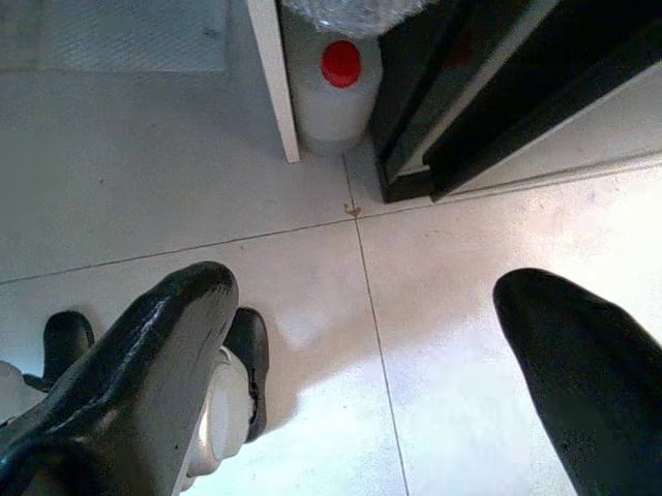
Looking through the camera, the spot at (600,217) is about 70.4 cm away.
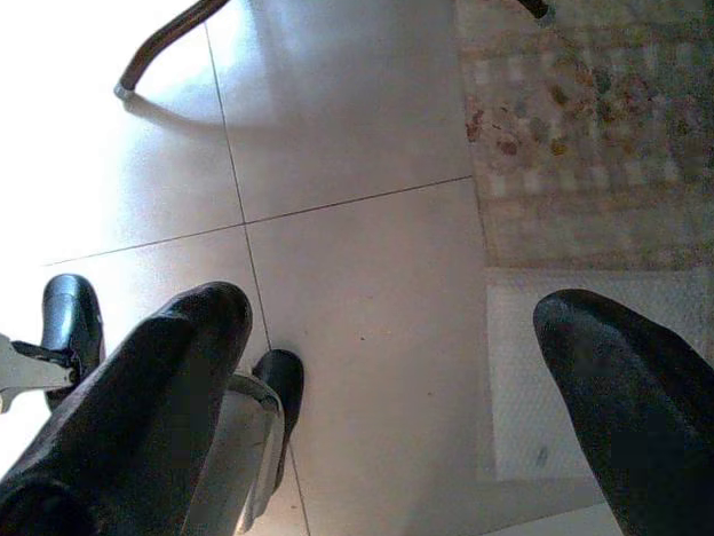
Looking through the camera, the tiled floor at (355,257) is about 64.5 cm away.
